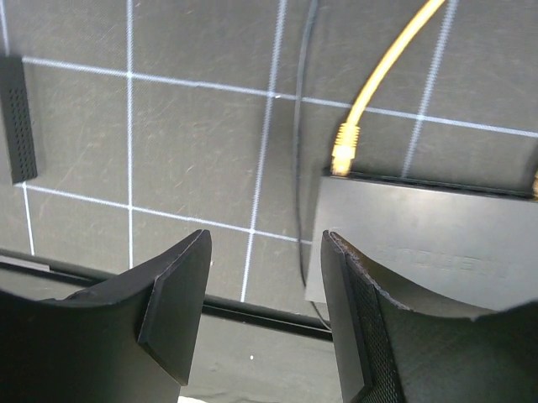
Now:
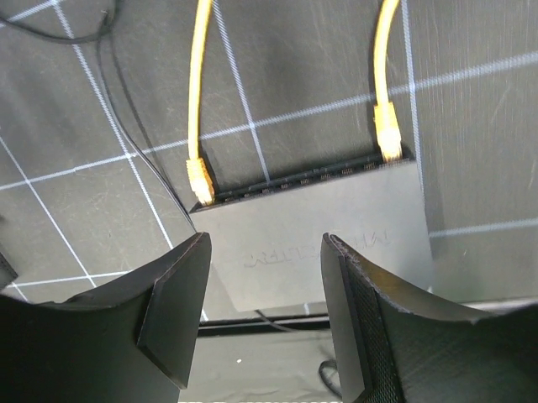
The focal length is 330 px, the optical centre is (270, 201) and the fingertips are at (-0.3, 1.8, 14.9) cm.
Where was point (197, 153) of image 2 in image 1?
[357, 120]
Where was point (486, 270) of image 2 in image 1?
out of view
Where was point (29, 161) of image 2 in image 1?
[147, 54]
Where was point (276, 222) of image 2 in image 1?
[408, 219]
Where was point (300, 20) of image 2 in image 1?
[526, 40]
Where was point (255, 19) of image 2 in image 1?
[485, 21]
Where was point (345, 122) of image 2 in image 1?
[508, 150]
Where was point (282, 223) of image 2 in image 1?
[413, 221]
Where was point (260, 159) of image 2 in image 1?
[407, 153]
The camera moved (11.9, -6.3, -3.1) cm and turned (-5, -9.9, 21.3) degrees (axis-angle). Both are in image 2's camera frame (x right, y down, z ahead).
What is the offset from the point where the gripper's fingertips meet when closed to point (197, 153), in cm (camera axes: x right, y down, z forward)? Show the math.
In image 1: (357, 120)
Lens distortion: small
Without the rotation = (357, 120) rotated by (5, 9.9, -21.3) degrees = (379, 44)
Disparity in x = 379 − 197 = 182 px
Pixels from centre = 379 − 270 = 109 px
Depth = (focal length × move right − pixels from centre × move ahead) / disparity = (330 × 11.9 − 109 × (-3.1)) / 182 = (3927 − (-337.9)) / 182 = 4264.9 / 182 = 23.4 cm
Right of the camera = (x − centre x) × depth / focal length = (197 − 270) × 23.4 / 330 = -5.2 cm
Down from the camera = (y − centre y) × depth / focal length = (153 − 201) × 23.4 / 330 = -3.4 cm
Offset = (right, down, depth) − fingertips = (-5.2, -3.4, 23.4) − (-0.3, 1.8, 14.9) = (-4.9, -5.2, 8.5) cm
Between the fingers? no
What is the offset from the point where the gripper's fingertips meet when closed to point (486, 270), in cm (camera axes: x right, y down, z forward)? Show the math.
In image 1: out of view, so can't triangulate
Depth by eye ≈ 24.6 cm
Right of the camera ≈ 16.3 cm
Down from the camera ≈ 5.3 cm
Offset = (right, down, depth) − fingertips = (16.3, 5.3, 24.6) − (-0.3, 1.8, 14.9) = (16.6, 3.5, 9.7) cm
Between the fingers? no
